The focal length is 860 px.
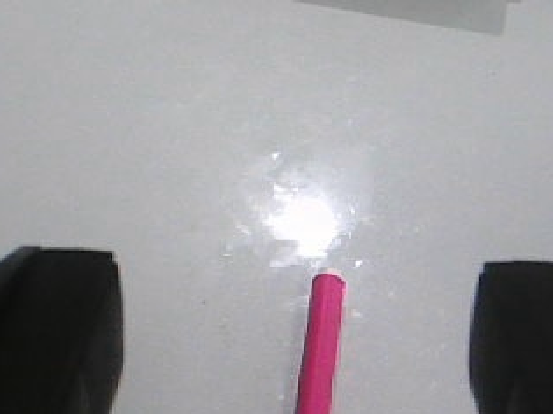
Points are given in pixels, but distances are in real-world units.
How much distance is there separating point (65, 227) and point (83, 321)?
37.1 cm

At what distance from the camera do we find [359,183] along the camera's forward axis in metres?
0.463

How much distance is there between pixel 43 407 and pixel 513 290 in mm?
54

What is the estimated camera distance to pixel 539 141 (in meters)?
0.470

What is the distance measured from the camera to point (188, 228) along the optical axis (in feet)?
1.492

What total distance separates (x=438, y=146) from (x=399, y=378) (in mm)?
132

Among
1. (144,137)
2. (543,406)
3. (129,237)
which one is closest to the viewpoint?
(543,406)

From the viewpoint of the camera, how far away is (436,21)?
51.9 centimetres

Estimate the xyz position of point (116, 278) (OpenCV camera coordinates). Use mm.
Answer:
(-20, 9, 110)

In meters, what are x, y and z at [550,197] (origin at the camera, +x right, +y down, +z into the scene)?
(0.144, -0.005, 0.452)

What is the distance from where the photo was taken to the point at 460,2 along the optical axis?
525 mm

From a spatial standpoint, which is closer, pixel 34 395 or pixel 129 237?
pixel 34 395

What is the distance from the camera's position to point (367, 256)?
44.1 centimetres

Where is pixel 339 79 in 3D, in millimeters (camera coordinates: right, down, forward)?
(37, -75, 500)

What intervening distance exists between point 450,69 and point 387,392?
0.197 m

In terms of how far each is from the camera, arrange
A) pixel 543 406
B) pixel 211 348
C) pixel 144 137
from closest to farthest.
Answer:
pixel 543 406 → pixel 211 348 → pixel 144 137

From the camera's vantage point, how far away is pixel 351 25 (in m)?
0.521

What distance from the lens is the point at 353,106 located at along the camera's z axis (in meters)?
0.489

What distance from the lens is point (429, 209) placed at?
0.452 meters

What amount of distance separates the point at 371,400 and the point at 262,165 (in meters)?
0.139

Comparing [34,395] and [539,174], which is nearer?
[34,395]

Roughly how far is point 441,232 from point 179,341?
14.2 centimetres

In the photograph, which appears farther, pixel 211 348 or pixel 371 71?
pixel 371 71
